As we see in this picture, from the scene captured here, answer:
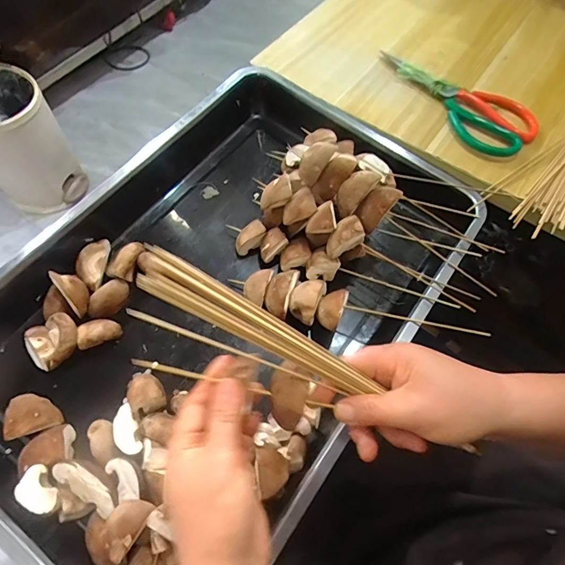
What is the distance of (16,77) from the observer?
115.2 centimetres

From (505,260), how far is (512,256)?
0.03 meters

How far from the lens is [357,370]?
322 millimetres

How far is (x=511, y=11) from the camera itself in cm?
64.9

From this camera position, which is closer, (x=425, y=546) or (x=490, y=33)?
(x=425, y=546)

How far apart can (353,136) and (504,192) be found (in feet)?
0.67

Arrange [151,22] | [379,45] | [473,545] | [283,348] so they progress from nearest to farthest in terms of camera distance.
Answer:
[283,348] → [473,545] → [379,45] → [151,22]

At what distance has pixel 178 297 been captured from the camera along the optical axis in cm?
30.3

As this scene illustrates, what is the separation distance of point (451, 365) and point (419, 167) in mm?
315

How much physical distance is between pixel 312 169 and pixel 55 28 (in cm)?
153.1

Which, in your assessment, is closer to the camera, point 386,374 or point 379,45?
point 386,374

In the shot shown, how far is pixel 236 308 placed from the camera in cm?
31.0

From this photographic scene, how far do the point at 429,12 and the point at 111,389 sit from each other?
29.20 inches

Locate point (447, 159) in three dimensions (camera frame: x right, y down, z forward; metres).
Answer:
(0.213, -0.160, 0.525)

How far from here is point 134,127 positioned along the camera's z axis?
1521 mm

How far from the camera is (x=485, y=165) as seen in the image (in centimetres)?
52.6

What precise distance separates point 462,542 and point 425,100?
536mm

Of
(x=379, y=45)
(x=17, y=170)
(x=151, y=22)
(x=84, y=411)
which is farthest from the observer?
(x=151, y=22)

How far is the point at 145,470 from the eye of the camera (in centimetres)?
38.9

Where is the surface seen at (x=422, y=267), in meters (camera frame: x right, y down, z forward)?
(0.191, -0.020, 0.554)

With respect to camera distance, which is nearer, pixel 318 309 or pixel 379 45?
pixel 318 309

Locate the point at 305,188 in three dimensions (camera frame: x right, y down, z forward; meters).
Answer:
(0.026, -0.109, 0.473)

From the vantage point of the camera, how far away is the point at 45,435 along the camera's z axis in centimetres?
40.0
